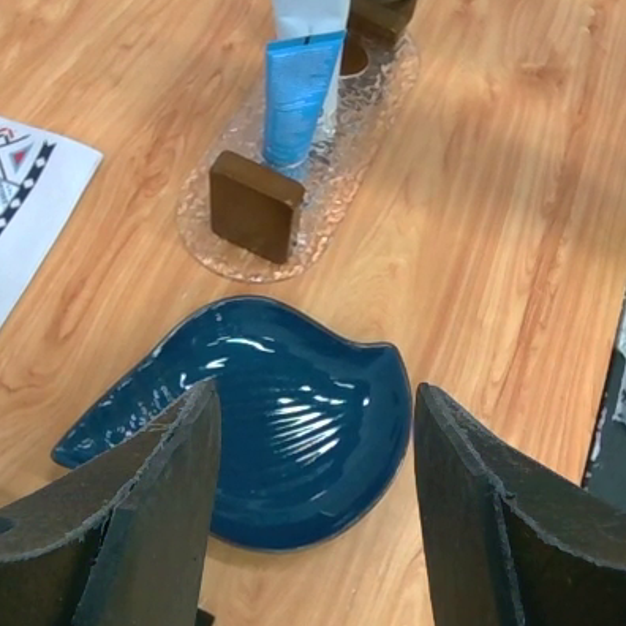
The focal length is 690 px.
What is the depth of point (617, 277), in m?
0.525
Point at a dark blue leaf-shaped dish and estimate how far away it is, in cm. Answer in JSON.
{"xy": [312, 389], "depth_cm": 43.2}
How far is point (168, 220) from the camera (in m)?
0.498
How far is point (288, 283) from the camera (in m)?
0.489
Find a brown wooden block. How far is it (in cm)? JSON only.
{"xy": [256, 193], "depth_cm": 42.4}
